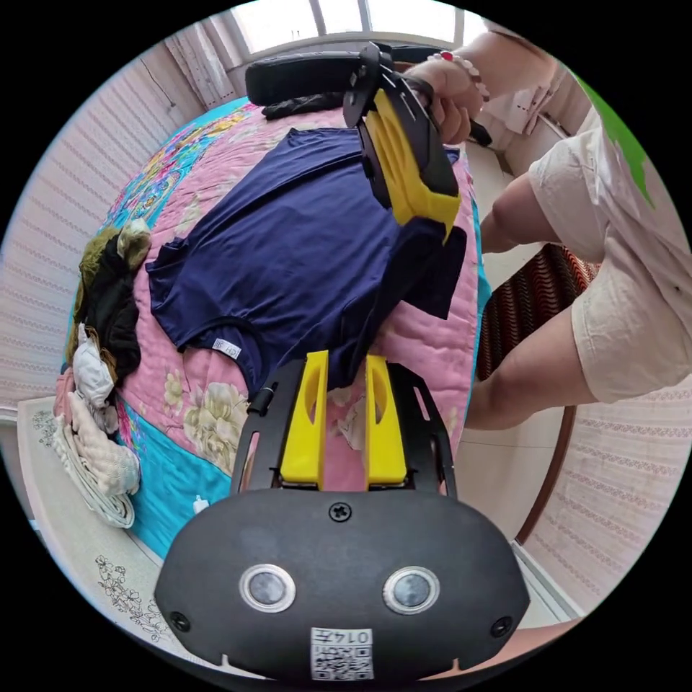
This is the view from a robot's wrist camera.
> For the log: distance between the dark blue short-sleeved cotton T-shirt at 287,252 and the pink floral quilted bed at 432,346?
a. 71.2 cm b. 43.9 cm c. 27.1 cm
c. 27.1 cm
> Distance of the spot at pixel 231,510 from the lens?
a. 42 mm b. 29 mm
a. 42 mm
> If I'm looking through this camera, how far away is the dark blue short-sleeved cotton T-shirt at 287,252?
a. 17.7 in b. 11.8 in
b. 11.8 in
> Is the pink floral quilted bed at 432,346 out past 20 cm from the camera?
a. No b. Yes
b. Yes
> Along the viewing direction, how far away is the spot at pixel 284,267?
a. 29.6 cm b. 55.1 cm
a. 29.6 cm
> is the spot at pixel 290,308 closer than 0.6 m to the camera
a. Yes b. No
a. Yes
